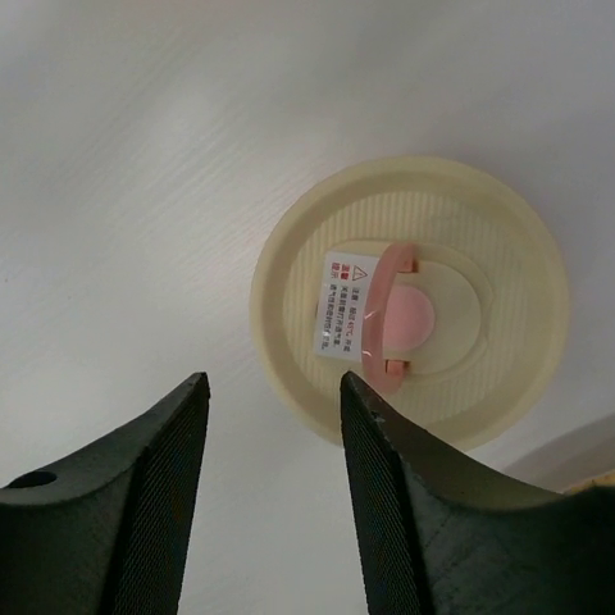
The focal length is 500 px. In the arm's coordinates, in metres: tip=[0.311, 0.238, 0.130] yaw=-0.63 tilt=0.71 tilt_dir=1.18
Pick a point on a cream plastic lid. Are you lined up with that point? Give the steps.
Cream plastic lid: at (491, 274)
Spot straight below the gripper: (296, 343)
Gap right in the image ≈ 0.070 m
Gap up in the image ≈ 0.028 m
Image right, in the arm's axes = (cos(yaw), sin(yaw)) = (cos(-0.63), sin(-0.63)) = (0.808, -0.589)
Image up, in the arm's axes = (-sin(yaw), cos(yaw)) = (0.589, 0.808)
Move = gap right × image right + gap up × image up = 0.070 × (0.808, -0.589) + 0.028 × (0.589, 0.808) = (0.073, -0.019) m
New position = tip + move = (0.311, 0.238) + (0.073, -0.019) = (0.384, 0.219) m
Distance to move = √(0.073² + (-0.019)²) = 0.075 m
Lined up (within 0.02 m)? 0.075 ≥ 0.02, so no
